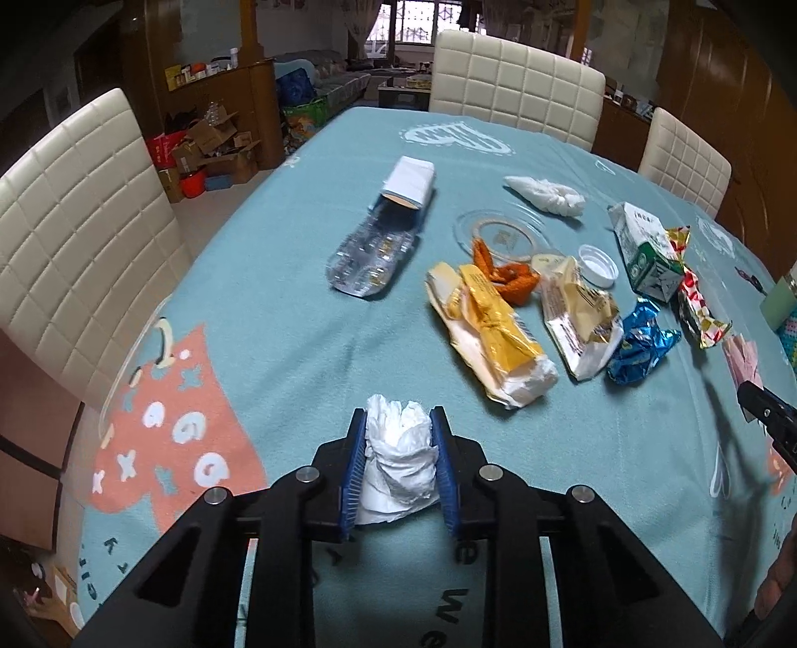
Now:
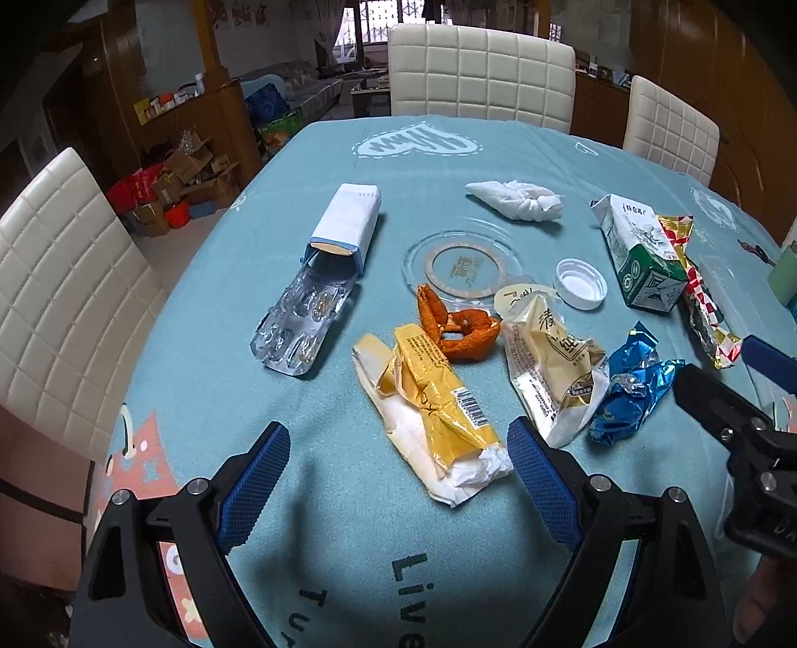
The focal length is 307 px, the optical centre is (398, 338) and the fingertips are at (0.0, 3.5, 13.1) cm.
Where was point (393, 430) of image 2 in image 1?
[457, 342]
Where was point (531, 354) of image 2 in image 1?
[564, 302]
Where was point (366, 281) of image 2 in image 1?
[424, 235]
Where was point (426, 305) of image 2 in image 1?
[480, 255]
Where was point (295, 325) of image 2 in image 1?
[361, 259]
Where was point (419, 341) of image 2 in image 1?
[478, 277]
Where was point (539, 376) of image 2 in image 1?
[568, 322]
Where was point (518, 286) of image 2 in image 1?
[549, 256]
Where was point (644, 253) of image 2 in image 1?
[650, 249]
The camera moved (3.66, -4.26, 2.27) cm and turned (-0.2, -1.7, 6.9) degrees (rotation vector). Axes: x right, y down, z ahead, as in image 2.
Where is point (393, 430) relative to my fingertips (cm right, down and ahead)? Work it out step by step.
Same point in image 1: (457, 342)
Lens distortion: small
Without the rotation = (457, 342) rotated by (0.2, 1.7, -6.9) degrees = (466, 333)
Parallax in y = 333 - 430 = -97 px
Pixels from centre = 333 - 338 = -5 px
Depth = (focal length * move down - pixels from centre * move ahead) / parallax = (307 * (-4.26) - (-5) * 2.27) / (-97) = (-1307.82 - (-11.35)) / (-97) = -1296.47 / (-97) = 13.4 cm
Right of the camera = (x - centre x) * depth / focal length = (393 - 398) * 13.4 / 307 = -0.2 cm
Down from the camera = (y - centre y) * depth / focal length = (430 - 338) * 13.4 / 307 = 4.0 cm
From the fingertips = (right, down, depth) - fingertips = (-0.2, 4.0, 13.4) - (0.0, 3.5, 13.1) = (-0.2, 0.5, 0.3) cm
Between the fingers? yes
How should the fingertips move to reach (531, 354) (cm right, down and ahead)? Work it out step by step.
Same point in image 1: (564, 302)
Lens distortion: too large to triangulate
Depth by eye ~ 13.8 cm
Right of the camera ~ 6.4 cm
Down from the camera ~ 0.8 cm
From the fingertips = (right, down, depth) - fingertips = (6.4, 0.8, 13.8) - (0.0, 3.5, 13.1) = (6.4, -2.7, 0.7) cm
Between the fingers? no
